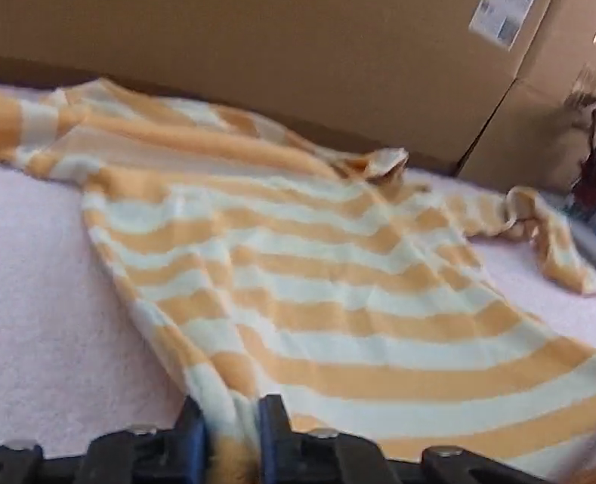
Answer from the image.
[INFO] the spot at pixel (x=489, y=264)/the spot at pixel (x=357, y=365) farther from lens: The spot at pixel (x=489, y=264)
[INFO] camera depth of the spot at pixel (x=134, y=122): 391 millimetres
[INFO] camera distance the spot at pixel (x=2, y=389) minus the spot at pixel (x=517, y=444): -64 millimetres
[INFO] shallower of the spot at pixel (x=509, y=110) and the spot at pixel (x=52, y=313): The spot at pixel (x=52, y=313)
